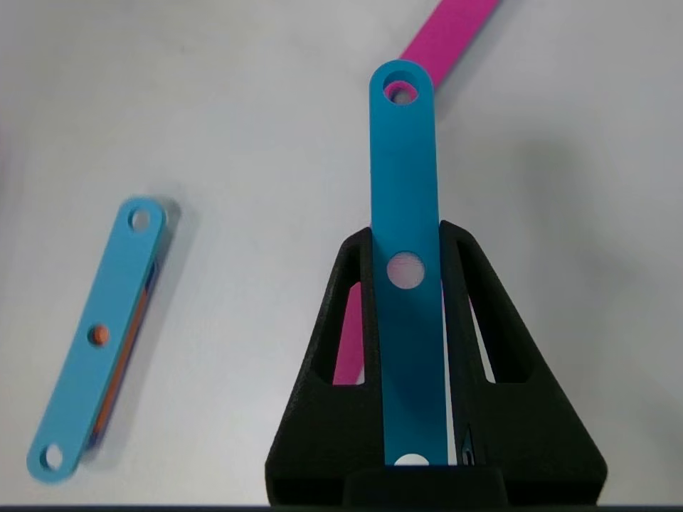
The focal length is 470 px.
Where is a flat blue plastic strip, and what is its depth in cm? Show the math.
Pixel: (404, 214)
Edge pixels: (396, 60), (418, 454)
Size in pixels = √((418 - 396)² + (454 - 60)²) = 395 px
True size ≈ 10.5 cm
Depth = focal length · true size / size in pixels = 470 · 10.5 / 395 = 12.5 cm
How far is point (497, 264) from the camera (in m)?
0.192
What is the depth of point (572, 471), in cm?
6.9
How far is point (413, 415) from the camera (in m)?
0.117
